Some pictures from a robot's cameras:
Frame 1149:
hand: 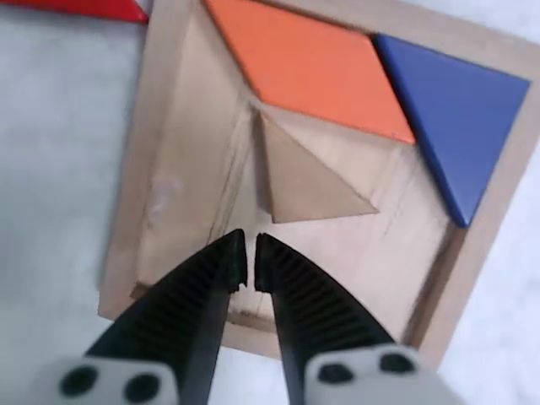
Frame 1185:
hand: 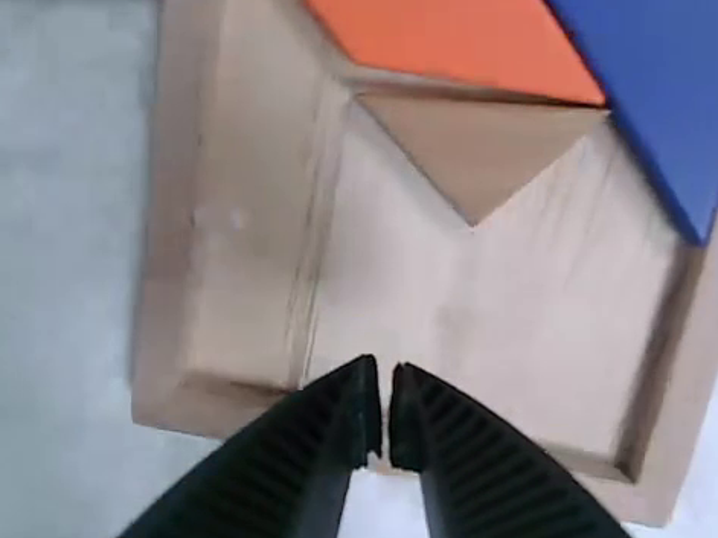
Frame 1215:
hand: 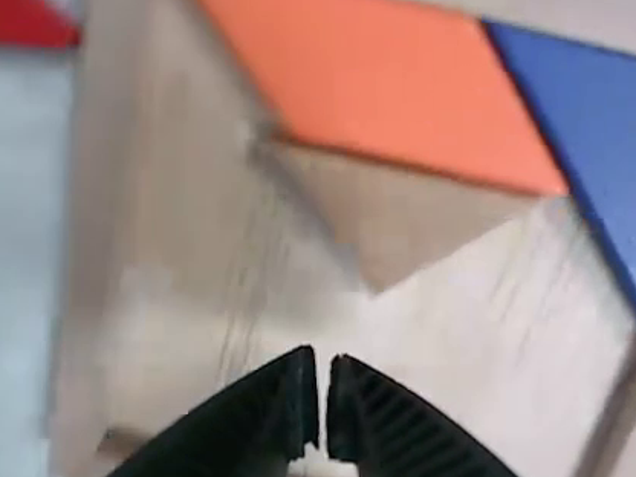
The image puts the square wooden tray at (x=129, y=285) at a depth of 146 mm.
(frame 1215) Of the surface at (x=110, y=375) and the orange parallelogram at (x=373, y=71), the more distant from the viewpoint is the surface at (x=110, y=375).
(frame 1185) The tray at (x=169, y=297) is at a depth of 160 mm.
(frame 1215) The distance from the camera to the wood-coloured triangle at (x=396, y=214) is 133 mm.
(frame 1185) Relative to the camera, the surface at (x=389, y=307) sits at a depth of 159 mm.
